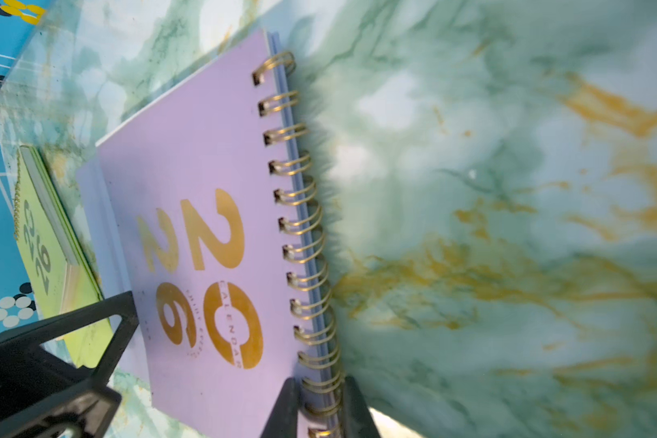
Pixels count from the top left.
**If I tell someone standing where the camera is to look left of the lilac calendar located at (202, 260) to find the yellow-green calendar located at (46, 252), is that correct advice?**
yes

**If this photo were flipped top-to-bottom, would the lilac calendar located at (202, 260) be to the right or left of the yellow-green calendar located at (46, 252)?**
right

